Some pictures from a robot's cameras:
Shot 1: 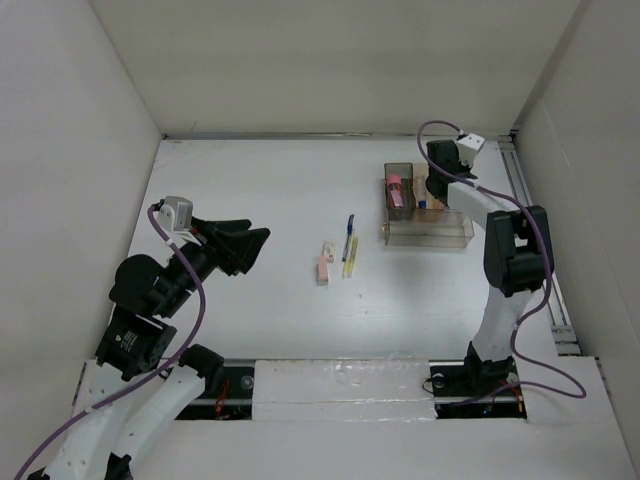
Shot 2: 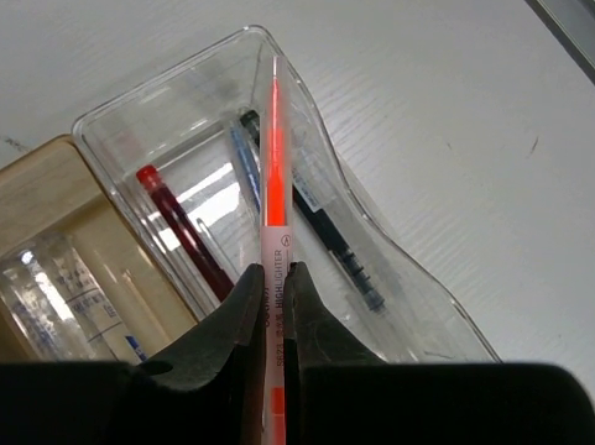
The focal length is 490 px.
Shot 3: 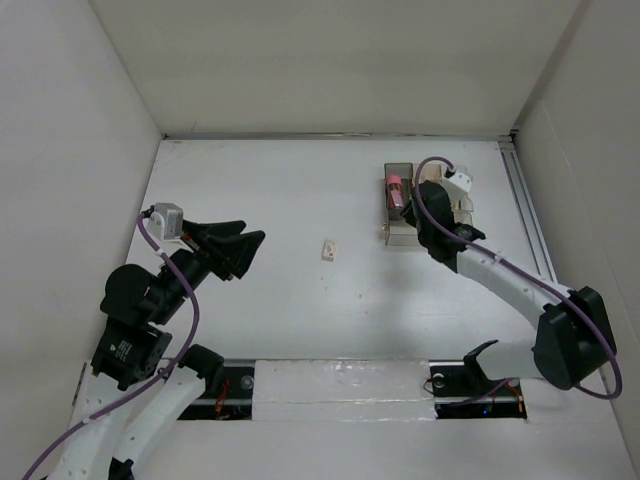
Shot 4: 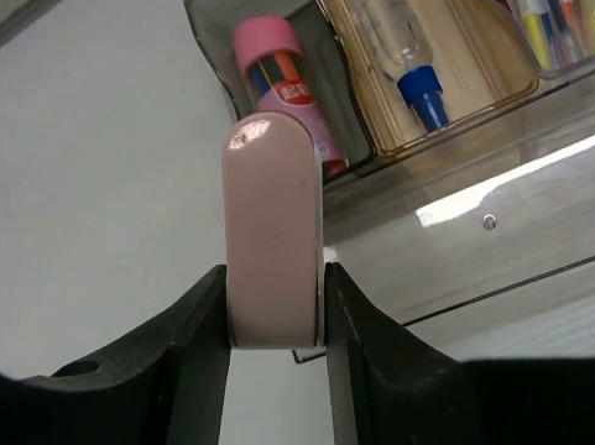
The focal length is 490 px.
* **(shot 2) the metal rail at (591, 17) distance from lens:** 0.275 m.
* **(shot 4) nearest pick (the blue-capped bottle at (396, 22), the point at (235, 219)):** The point at (235, 219).
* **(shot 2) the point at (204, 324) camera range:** 0.098 m.
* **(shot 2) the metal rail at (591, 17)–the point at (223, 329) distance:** 0.292 m.
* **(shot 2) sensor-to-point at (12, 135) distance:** 0.231 m.
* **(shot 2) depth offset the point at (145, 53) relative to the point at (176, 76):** 0.066 m.
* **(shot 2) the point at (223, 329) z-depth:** 0.094 m.
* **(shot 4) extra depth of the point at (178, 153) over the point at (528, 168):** 0.100 m.
